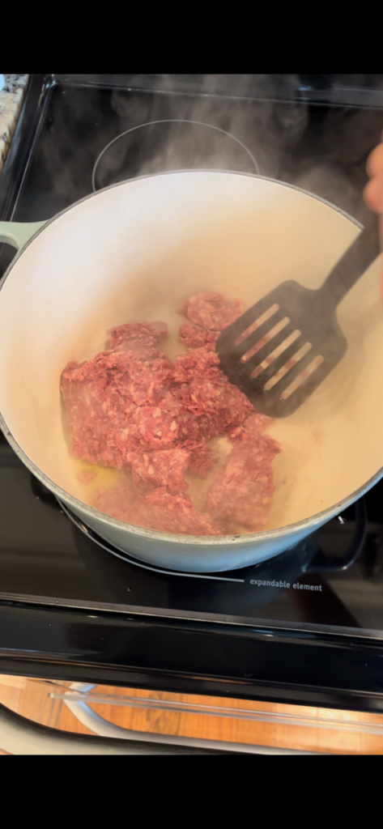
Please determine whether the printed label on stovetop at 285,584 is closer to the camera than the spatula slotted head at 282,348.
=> Yep
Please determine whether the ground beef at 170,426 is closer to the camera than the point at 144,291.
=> Yep
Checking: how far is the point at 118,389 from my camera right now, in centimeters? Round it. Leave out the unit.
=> 46
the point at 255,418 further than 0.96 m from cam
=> Nope
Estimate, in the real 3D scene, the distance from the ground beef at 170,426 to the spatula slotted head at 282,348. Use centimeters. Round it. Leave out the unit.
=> 10
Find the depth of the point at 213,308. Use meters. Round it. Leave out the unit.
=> 0.51
